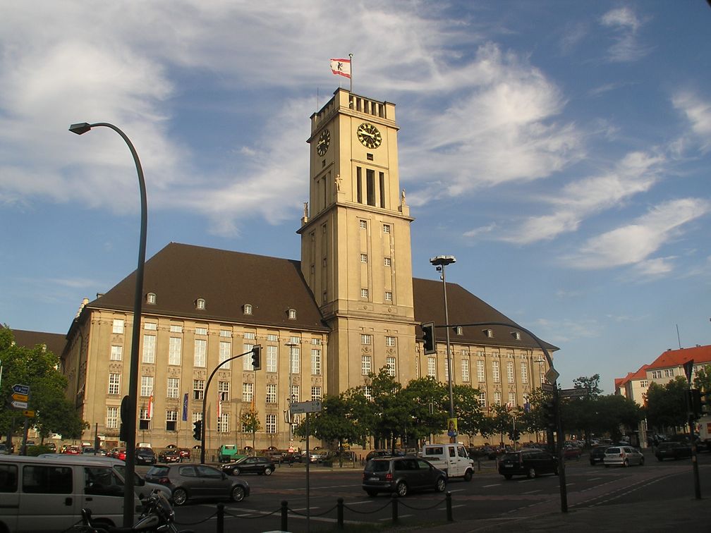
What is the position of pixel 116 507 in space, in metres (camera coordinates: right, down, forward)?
(-5.45, 5.51, 14.90)

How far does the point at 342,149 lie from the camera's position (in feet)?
258

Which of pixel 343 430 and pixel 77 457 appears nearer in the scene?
pixel 77 457

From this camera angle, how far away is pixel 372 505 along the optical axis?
2364 cm

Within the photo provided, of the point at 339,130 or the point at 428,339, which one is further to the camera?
the point at 339,130

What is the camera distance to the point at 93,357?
2478 inches

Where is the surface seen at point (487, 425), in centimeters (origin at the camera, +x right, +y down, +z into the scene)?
(1462, 1768, 7256)

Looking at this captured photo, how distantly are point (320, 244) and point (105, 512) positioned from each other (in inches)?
2557

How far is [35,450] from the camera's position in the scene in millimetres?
36688

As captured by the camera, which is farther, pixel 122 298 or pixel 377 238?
pixel 377 238

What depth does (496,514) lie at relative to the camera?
19.9m

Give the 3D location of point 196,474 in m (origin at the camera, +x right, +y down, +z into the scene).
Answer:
(-5.79, 7.59, 23.77)

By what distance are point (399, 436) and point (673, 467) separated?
25570 mm

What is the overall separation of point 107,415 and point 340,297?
88.9 ft

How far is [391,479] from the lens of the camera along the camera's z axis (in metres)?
26.4

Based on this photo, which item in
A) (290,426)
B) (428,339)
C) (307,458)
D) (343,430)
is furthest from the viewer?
(290,426)

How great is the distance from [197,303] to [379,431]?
79.7 ft

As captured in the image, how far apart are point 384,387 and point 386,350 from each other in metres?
14.4

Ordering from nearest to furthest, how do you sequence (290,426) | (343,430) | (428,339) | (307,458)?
(307,458) → (428,339) → (343,430) → (290,426)

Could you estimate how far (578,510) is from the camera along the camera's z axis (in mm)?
19828

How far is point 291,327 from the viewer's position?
242 ft

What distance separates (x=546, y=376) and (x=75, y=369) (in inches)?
2649

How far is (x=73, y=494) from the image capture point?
14.3 metres
